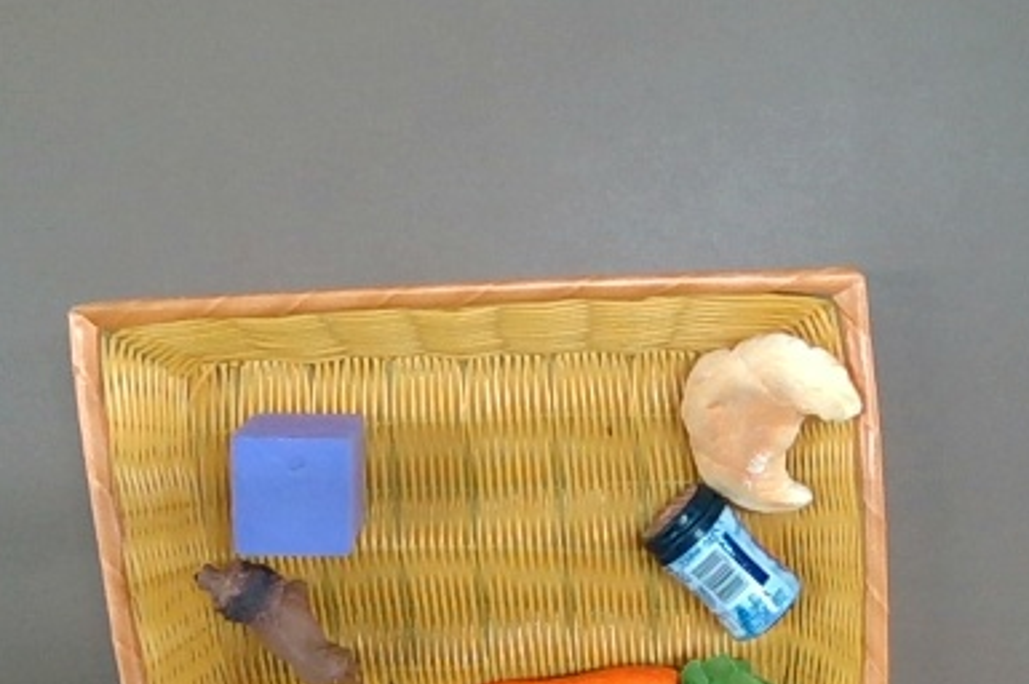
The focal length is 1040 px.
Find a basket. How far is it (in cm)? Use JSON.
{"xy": [514, 402], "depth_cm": 57.0}
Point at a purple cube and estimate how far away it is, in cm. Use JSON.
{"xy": [295, 460], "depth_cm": 51.2}
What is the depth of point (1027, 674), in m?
0.598
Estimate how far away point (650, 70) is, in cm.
54.9
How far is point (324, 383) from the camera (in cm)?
56.6
